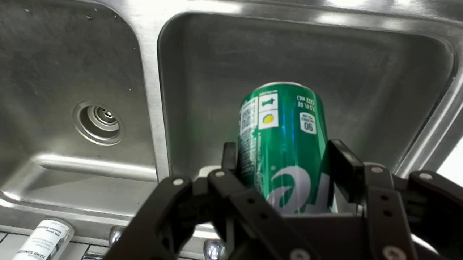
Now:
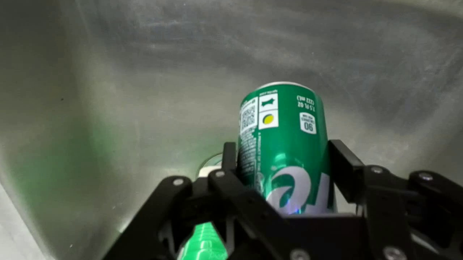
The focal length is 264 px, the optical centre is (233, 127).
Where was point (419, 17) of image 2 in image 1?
[358, 39]
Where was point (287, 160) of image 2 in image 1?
moved
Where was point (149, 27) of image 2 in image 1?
[221, 54]
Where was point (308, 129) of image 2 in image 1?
moved
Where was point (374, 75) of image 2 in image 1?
[342, 70]
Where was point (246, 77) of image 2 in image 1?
[272, 76]
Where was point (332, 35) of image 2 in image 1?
[316, 51]
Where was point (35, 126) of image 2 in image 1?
[174, 105]
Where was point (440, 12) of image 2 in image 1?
[367, 36]
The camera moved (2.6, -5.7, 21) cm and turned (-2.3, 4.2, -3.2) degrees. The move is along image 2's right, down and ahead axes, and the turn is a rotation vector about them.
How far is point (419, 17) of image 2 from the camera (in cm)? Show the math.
Same point in image 1: (358, 39)
Lens distortion: small
Without the rotation = (358, 39) rotated by (2.3, -4.2, 3.2) degrees = (341, 37)
Shift in x = 341 - 419 = -78 px
Pixels from centre = 341 - 233 = 108 px
Depth = (focal length * move right - pixels from centre * move ahead) / shift = (264 * 2.6 - 108 * 21) / (-78) = (686.4 - 2268) / (-78) = -1581.6 / (-78) = 20.3 cm
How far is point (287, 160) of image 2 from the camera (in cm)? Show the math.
Same point in image 1: it moved, so can't triangulate
Depth by eye ~ 13.5 cm
